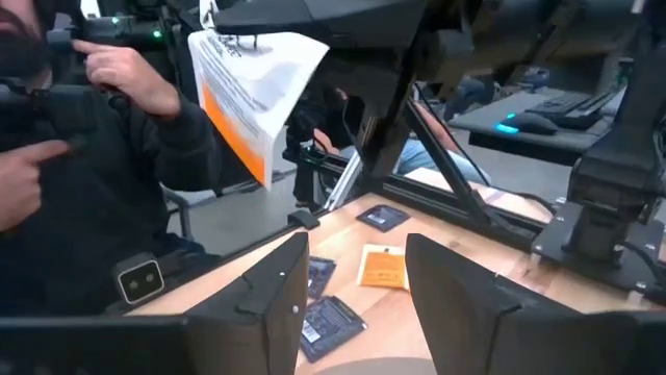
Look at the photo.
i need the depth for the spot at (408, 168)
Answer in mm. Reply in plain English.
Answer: Somewhere near 817 mm.
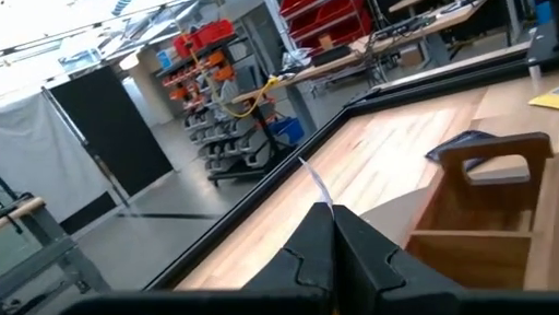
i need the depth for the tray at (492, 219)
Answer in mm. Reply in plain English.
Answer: Somewhere near 242 mm.
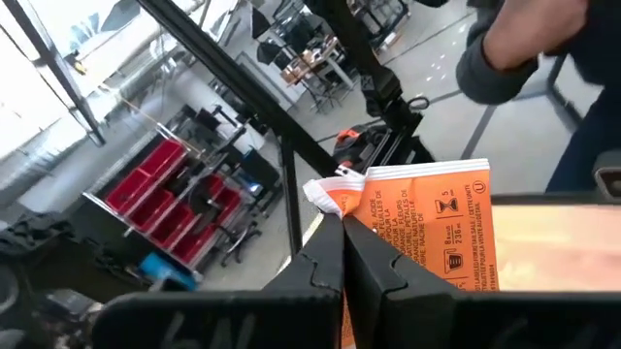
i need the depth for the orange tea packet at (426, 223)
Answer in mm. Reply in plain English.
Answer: Somewhere near 116 mm.
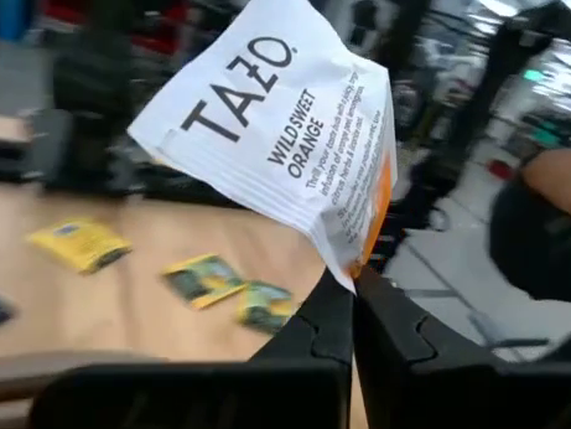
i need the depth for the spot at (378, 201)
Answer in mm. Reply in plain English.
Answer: Somewhere near 102 mm.
